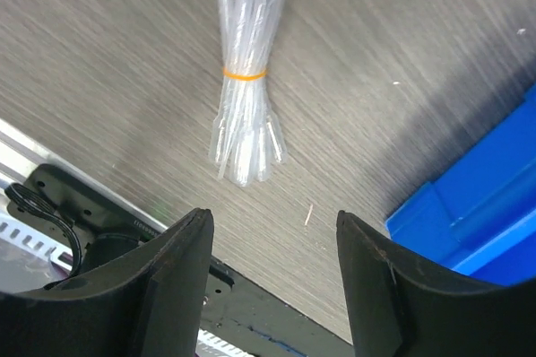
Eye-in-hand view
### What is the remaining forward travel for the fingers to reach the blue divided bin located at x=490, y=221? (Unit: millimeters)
21 millimeters.

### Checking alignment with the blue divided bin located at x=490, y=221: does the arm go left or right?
Right.

